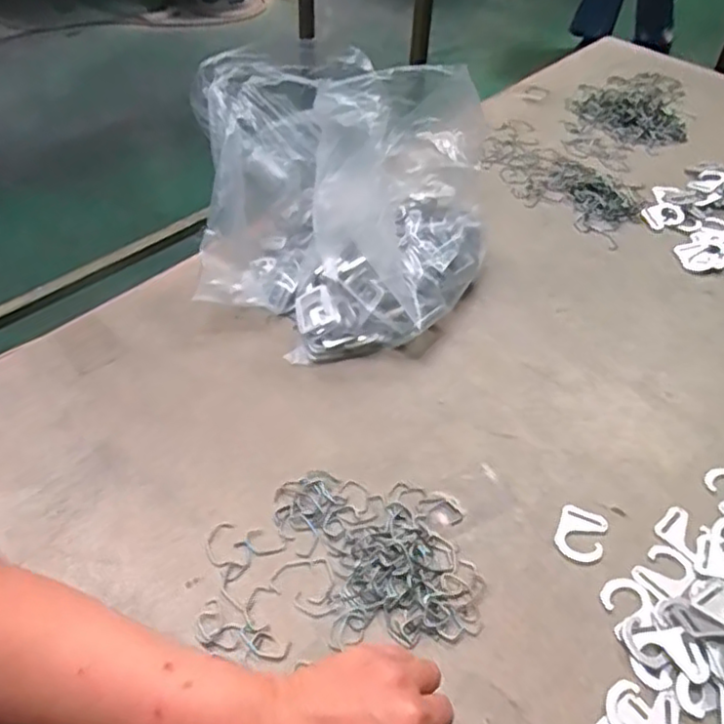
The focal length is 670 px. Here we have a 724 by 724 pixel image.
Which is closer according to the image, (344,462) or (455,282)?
(344,462)

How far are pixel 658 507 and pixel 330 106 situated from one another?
46.0cm

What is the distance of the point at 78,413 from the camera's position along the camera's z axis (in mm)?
576

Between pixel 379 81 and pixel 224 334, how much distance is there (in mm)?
297

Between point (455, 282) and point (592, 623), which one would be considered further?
point (455, 282)

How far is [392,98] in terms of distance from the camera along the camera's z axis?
2.236 ft

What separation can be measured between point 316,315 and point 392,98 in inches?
9.45

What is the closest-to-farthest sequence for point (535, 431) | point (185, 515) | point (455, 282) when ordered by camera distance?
point (185, 515)
point (535, 431)
point (455, 282)

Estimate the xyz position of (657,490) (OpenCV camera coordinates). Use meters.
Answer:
(0.238, 0.104, 0.540)

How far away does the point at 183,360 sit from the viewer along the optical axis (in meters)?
0.624

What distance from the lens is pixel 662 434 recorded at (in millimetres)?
581

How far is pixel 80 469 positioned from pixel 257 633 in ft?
0.658

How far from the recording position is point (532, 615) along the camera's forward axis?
46.7 centimetres

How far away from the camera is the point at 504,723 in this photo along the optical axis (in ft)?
1.370

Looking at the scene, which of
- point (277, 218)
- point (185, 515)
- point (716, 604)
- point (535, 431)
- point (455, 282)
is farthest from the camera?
point (277, 218)

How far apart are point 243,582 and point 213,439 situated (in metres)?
0.130

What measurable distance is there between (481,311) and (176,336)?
0.308 m

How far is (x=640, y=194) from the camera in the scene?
862mm

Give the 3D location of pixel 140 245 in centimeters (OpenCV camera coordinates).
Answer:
(-50.6, -26.6, 152.5)

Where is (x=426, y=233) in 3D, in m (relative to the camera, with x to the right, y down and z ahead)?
(0.067, -0.133, 0.694)

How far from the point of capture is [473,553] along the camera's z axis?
0.497 meters

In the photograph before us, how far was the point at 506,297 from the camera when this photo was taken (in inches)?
28.00

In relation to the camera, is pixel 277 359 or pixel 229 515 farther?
pixel 277 359
